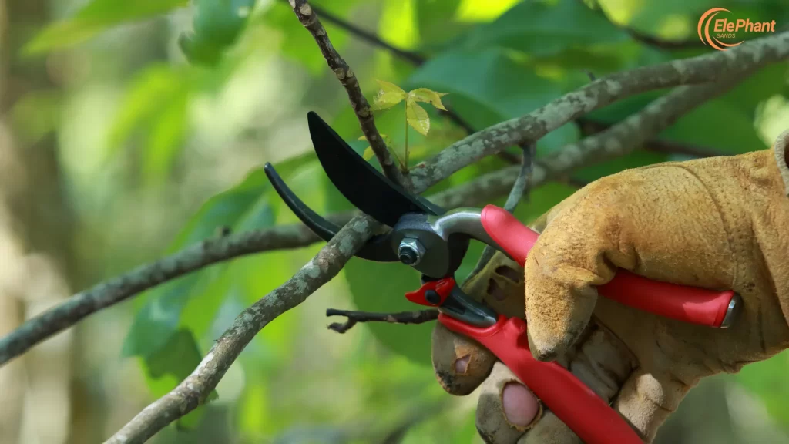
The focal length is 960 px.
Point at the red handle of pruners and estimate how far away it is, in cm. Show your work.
Pixel: (623, 280)
Edge pixels: (481, 219), (727, 325)
Span in pixels = √((727 - 481)² + (325 - 219)²) = 268 px
True span ≈ 11.0 cm
Depth = focal length · true span / span in pixels = 960 · 11.0 / 268 = 39.4 cm
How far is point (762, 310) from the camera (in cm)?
38.6
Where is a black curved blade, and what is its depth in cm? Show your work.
Pixel: (362, 178)
Edge pixels: (307, 119), (439, 214)
Span in pixels = √((439 - 307)² + (214 - 119)²) = 163 px
True span ≈ 7.3 cm
Depth = focal length · true span / span in pixels = 960 · 7.3 / 163 = 43.0 cm
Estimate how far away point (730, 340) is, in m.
0.40
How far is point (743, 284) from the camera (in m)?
0.38
